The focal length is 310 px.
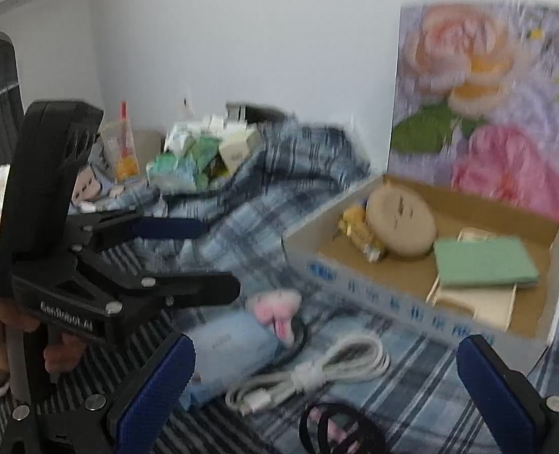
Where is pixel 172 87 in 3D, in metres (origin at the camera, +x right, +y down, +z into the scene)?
(-0.437, -0.550, 1.109)

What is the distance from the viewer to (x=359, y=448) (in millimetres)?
131

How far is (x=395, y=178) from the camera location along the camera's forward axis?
370 millimetres

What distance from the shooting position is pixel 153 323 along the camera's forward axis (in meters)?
0.24

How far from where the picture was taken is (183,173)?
49.6 centimetres

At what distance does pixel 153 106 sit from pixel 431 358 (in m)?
1.53

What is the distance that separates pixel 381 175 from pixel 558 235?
228 millimetres

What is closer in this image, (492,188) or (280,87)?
(492,188)

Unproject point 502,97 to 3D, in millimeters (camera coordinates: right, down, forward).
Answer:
(267, -168, 290)

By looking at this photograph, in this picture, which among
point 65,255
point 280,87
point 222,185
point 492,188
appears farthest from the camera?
point 280,87

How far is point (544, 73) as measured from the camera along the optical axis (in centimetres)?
23.5

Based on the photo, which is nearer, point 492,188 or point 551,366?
point 551,366

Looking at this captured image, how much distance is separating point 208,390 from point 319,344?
94mm

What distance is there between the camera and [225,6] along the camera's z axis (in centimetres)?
69.5

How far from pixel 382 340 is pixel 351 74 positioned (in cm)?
47.1

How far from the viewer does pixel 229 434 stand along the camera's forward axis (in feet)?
0.52

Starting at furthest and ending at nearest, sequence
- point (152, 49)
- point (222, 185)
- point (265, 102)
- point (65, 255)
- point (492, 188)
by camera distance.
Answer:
point (152, 49) → point (265, 102) → point (222, 185) → point (492, 188) → point (65, 255)

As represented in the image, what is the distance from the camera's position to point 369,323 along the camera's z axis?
0.23 m

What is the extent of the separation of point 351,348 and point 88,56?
10.920 feet

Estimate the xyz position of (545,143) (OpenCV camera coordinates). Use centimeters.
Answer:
(30.3, -10.6, 25.8)

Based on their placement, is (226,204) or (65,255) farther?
(226,204)

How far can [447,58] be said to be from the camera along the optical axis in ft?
1.10

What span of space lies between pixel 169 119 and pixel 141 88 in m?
0.40
